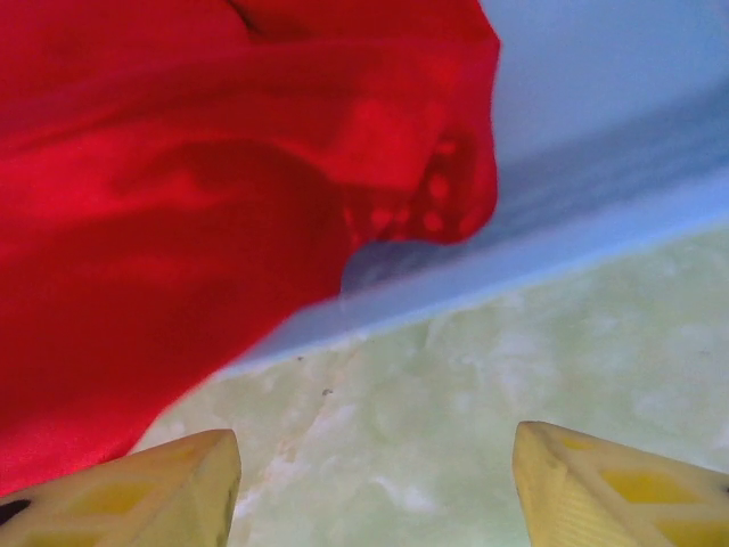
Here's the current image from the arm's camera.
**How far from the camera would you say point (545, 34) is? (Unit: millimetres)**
about 208 mm

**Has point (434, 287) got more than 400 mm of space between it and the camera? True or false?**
false

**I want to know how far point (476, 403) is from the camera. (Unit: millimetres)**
about 183 mm

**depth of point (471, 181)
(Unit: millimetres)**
about 185 mm

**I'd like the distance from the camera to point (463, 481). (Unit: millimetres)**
about 178 mm

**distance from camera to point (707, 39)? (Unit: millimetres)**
about 194 mm

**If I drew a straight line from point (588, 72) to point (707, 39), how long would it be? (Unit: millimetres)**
about 51 mm

